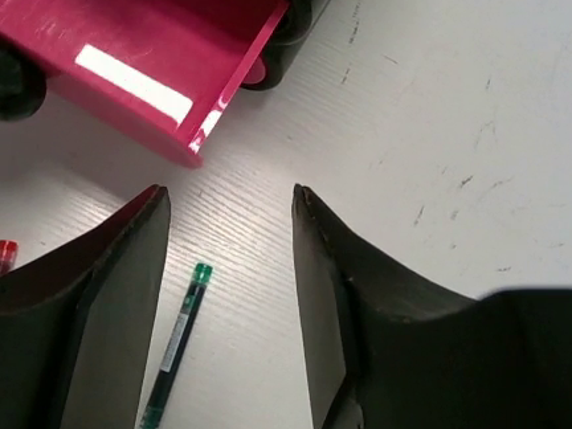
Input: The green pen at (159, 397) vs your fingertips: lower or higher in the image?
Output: lower
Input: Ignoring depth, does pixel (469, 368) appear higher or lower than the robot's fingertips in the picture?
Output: lower
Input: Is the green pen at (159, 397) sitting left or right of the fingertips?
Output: left
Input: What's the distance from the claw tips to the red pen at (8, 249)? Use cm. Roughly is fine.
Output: 18 centimetres
